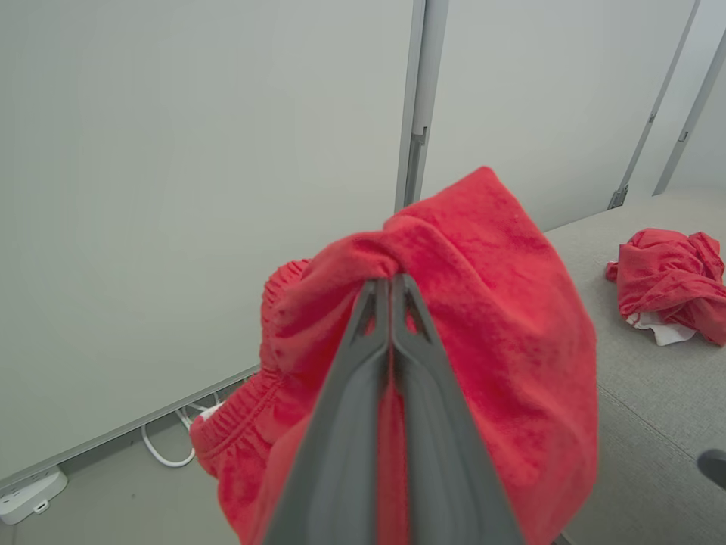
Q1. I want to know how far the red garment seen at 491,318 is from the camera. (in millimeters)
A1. 98 mm

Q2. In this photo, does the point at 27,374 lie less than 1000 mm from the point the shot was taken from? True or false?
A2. True

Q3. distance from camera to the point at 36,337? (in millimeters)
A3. 505 mm

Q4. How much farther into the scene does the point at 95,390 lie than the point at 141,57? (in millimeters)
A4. 168 mm

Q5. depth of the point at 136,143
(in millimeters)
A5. 460 mm

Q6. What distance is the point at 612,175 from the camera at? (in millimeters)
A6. 1283 mm

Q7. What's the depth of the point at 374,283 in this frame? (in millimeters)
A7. 100 mm

